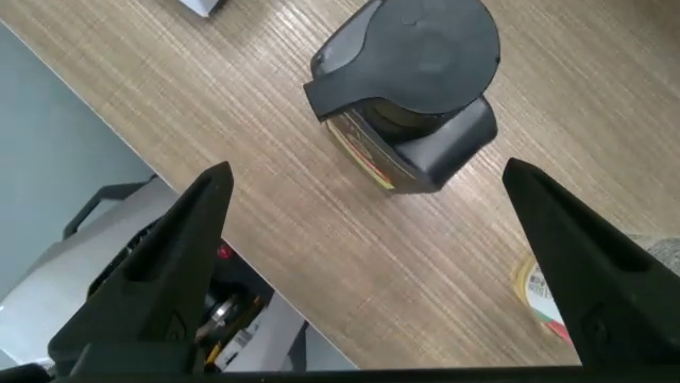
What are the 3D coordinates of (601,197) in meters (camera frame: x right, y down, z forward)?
(0.153, 0.004, 0.200)

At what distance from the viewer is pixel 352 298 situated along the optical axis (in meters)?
0.200

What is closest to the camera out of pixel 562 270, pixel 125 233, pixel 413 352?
pixel 562 270

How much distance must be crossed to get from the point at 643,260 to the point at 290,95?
0.584 ft

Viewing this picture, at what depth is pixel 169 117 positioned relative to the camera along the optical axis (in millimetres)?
208

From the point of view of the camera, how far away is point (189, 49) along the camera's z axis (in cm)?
21.0

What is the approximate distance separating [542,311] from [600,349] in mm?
121

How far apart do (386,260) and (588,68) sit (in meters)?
0.165

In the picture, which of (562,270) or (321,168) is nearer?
(562,270)

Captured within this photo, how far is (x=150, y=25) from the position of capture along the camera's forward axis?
8.32 inches

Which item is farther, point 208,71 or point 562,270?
point 208,71

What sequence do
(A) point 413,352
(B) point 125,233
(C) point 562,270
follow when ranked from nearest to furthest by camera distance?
(C) point 562,270 → (A) point 413,352 → (B) point 125,233

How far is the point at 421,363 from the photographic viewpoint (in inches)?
7.86

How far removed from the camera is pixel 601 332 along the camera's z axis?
7.4 centimetres

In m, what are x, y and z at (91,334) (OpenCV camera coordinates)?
(-0.043, 0.025, 0.061)

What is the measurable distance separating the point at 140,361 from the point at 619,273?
93 millimetres

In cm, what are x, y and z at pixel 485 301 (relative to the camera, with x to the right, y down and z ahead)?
(8.4, 6.4, 19.8)

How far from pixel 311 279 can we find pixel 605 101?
0.661ft

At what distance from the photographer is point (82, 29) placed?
0.695 feet

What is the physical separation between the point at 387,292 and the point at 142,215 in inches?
21.55

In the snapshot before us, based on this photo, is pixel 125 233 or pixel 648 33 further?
pixel 125 233

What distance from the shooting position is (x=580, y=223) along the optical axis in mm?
86

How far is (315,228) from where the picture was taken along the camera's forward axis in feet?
0.665
